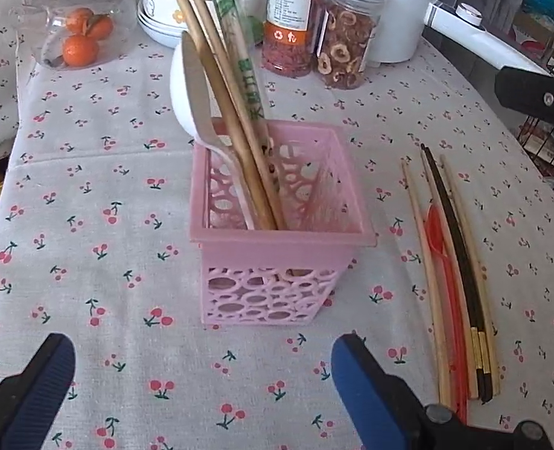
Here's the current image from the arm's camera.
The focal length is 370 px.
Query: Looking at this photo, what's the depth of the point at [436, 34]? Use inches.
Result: Approx. 23.3 in.
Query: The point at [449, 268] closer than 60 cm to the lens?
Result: Yes.
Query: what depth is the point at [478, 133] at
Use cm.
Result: Approx. 40.4 cm.
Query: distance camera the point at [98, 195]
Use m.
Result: Approx. 0.254 m.
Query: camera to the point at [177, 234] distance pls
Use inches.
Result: Approx. 9.9 in.
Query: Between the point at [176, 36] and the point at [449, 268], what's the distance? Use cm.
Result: Approx. 34.7 cm.
